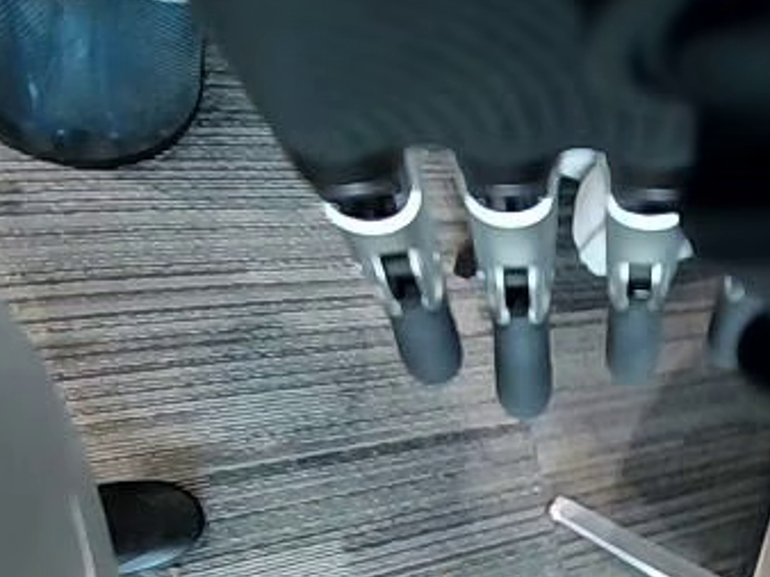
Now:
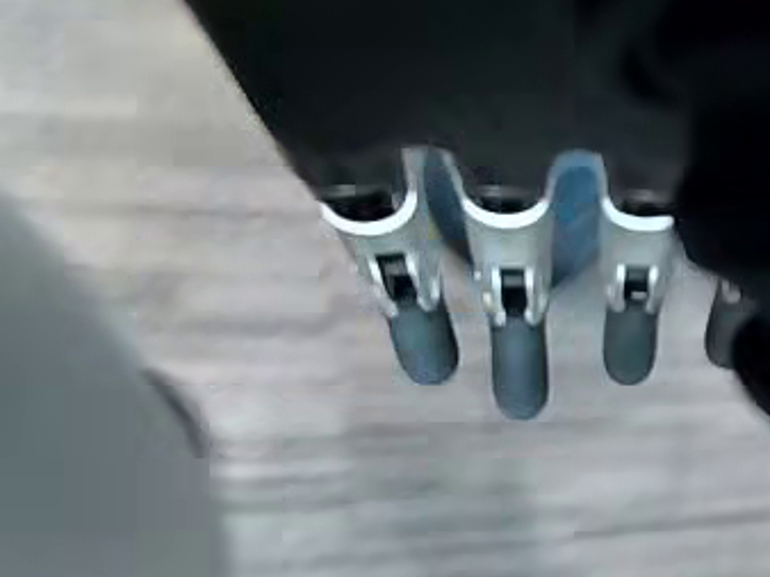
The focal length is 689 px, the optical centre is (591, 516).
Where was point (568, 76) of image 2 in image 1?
on the gripper
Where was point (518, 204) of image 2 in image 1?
on the gripper
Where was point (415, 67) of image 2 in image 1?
on the gripper
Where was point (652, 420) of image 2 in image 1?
[319, 327]
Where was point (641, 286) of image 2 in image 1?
on the gripper
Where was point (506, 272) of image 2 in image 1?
on the gripper
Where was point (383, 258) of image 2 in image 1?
on the gripper
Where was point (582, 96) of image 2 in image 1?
on the gripper
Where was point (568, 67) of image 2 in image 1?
on the gripper
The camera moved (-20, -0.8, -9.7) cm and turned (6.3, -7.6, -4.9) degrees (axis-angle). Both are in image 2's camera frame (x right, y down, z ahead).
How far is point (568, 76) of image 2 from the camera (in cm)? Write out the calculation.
Same point in image 1: it moves with the camera, so can't triangulate
Depth ≈ 6.1 cm
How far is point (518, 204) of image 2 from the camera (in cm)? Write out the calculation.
Same point in image 1: it moves with the camera, so can't triangulate
Depth ≈ 12.4 cm
